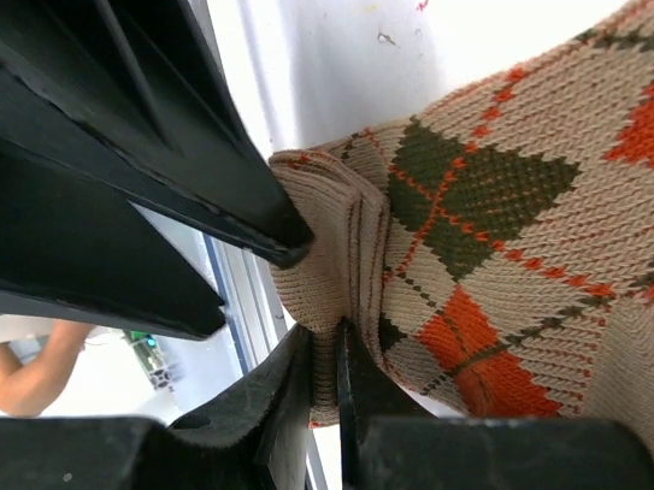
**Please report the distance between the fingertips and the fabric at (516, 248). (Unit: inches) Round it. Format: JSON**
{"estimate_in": 3}

